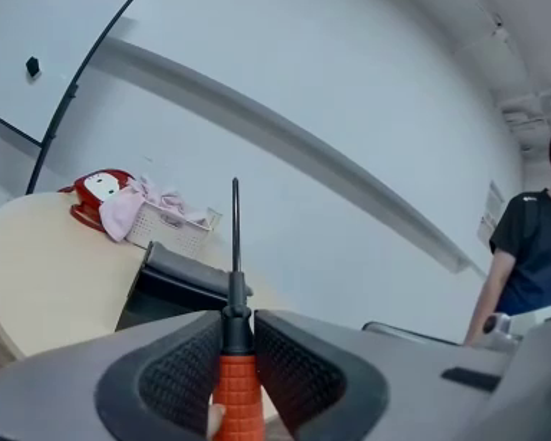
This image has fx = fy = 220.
The box near (x=181, y=280) closer than 600mm to the lens? Return a boolean. -> true
Hey, which is nearer the camera, the surface at (x=418, y=293) or the surface at (x=368, y=200)? -> the surface at (x=368, y=200)
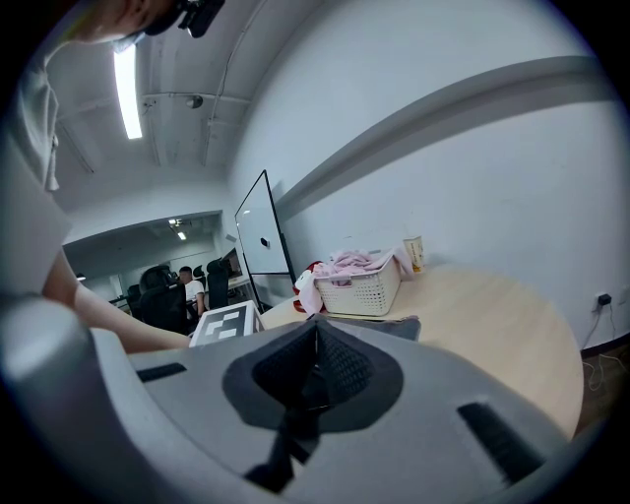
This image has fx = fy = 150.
The white basket near (x=364, y=290) closer than 160mm to the lens? Return a boolean. -> false
Hey, which is nearer the camera, the surface at (x=416, y=297) or the surface at (x=417, y=278)? -> the surface at (x=416, y=297)
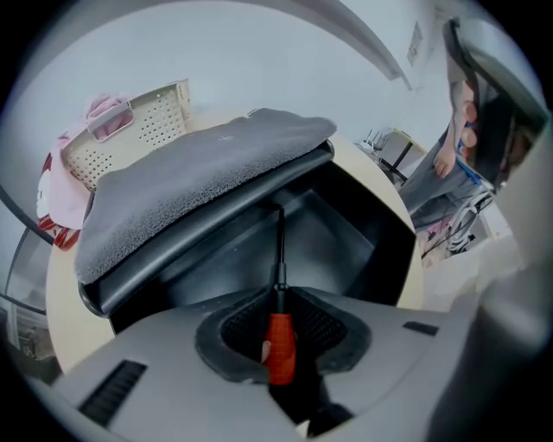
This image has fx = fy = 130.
The raised lid near (x=200, y=173) closer than 150mm to the lens? Return a boolean. -> true
Hey, which is nearer the camera, the surface at (x=234, y=211) or the surface at (x=366, y=145)? -> the surface at (x=234, y=211)
